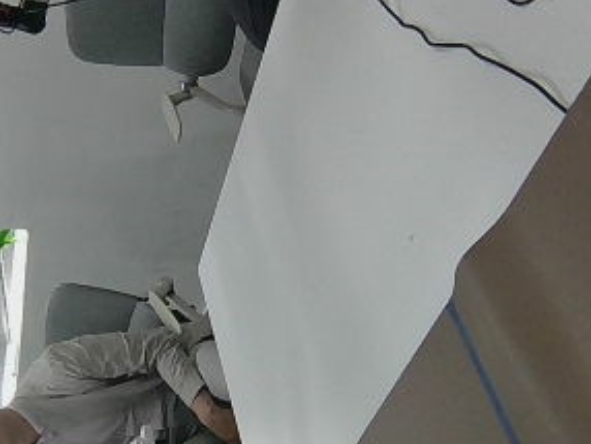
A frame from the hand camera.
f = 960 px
[request] Say the depth of the spot at (428, 21). Round it.
[reply] 99 cm.
[request] From where this photo was taken, how far away is the spot at (530, 257)? Round it.
[reply] 66 cm.
[request] what is distance of the spot at (525, 160) to the camera
Round it.
[reply] 84 cm.
